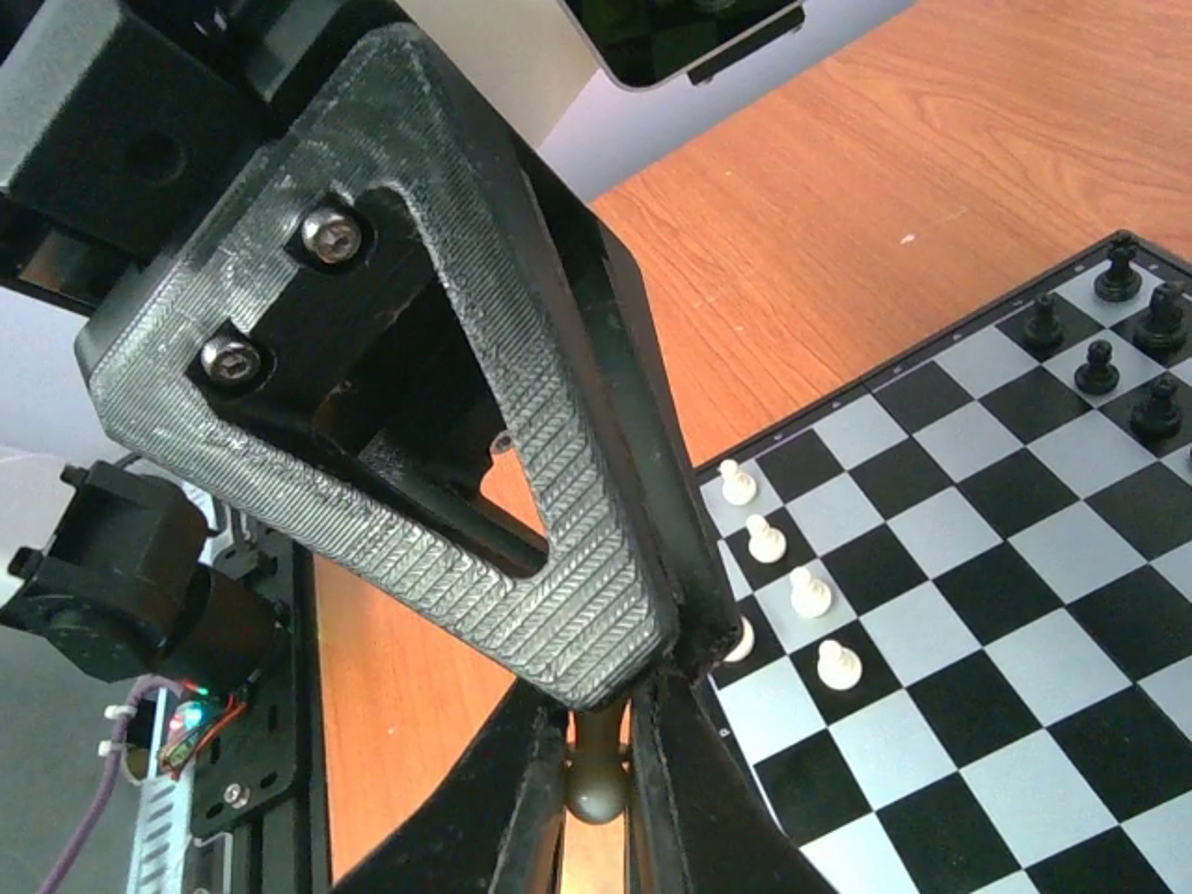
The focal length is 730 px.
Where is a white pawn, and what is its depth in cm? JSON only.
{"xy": [839, 665], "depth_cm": 27.4}
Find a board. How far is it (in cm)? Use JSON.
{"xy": [988, 520], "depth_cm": 28.8}
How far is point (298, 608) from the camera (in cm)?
44.7
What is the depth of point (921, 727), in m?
0.26
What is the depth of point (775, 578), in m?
0.31
